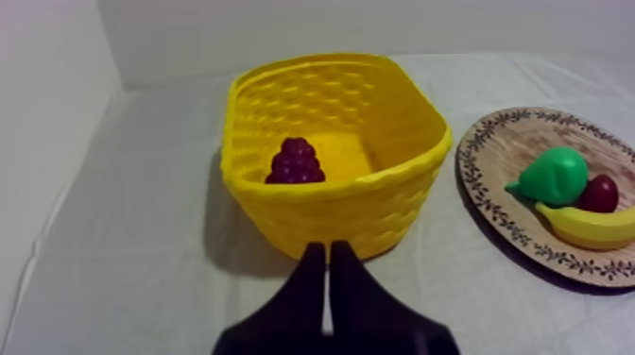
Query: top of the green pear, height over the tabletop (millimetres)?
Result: Its top is 65 mm up.
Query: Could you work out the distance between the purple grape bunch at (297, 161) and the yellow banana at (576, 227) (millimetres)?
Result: About 294 mm, straight-line.
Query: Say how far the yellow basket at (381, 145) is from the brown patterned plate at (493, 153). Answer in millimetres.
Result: Approximately 148 mm.
